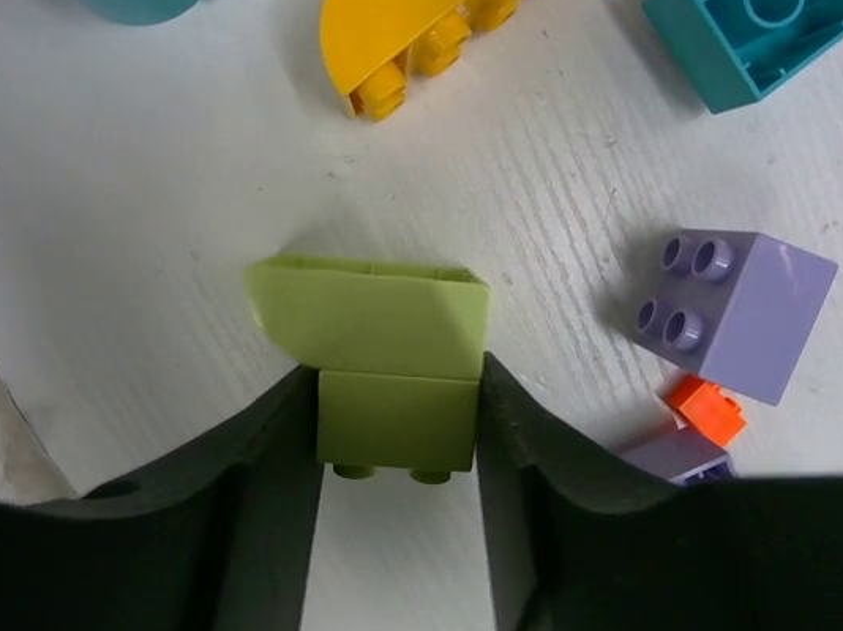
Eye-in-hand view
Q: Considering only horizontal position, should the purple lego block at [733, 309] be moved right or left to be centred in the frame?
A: Left
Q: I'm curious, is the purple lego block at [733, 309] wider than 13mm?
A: Yes
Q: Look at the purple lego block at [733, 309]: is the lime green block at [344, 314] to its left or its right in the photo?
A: Left
